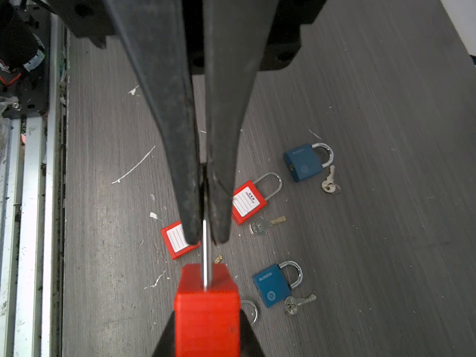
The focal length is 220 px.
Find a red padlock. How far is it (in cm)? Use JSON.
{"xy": [206, 322], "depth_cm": 6.6}
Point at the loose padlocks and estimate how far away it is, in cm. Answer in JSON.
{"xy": [271, 287], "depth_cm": 27.1}
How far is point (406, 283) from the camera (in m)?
0.29
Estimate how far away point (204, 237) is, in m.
0.07
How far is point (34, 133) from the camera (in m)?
0.32
